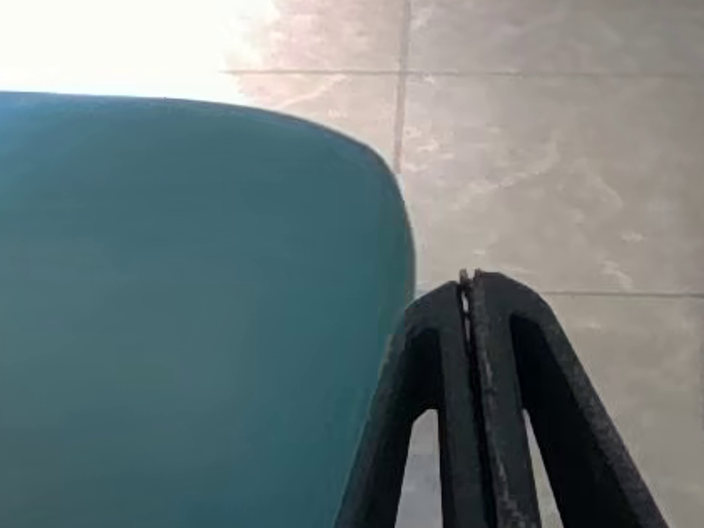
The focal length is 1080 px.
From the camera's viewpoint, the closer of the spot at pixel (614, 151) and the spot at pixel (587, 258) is the spot at pixel (587, 258).
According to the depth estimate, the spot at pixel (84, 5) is two hundred eleven centimetres from the camera.
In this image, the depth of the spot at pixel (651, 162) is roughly one hundred sixty-two centimetres.
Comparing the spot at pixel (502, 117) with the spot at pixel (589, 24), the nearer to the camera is the spot at pixel (502, 117).
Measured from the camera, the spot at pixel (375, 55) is one hundred ninety-two centimetres away.
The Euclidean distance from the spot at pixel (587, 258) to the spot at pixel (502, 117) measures thirty-nine centimetres.
